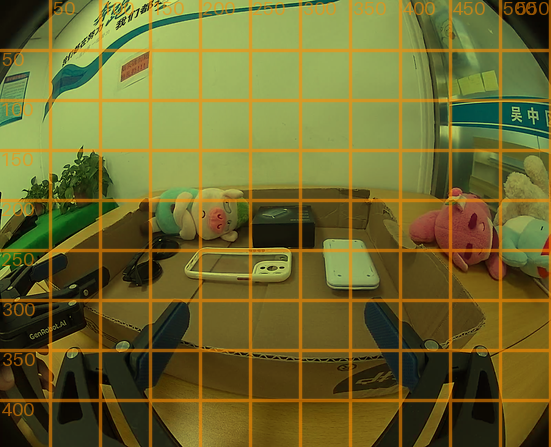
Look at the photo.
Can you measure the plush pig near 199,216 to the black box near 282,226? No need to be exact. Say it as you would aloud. fourteen centimetres
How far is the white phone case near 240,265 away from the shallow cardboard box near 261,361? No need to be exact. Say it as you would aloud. eighteen centimetres
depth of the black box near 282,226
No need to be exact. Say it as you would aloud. twenty-nine centimetres
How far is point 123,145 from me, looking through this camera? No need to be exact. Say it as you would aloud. seventy-four centimetres
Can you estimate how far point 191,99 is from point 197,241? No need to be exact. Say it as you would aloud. sixty-eight centimetres
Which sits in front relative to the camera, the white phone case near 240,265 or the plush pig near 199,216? the white phone case
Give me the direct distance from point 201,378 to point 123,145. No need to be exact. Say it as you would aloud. one hundred six centimetres
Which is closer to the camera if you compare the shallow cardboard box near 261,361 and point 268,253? the shallow cardboard box near 261,361
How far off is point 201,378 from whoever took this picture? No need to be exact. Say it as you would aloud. twelve centimetres
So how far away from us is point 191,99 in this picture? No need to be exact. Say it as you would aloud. sixty-seven centimetres
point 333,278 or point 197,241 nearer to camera point 333,278
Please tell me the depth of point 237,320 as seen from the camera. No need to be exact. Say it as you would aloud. nineteen centimetres
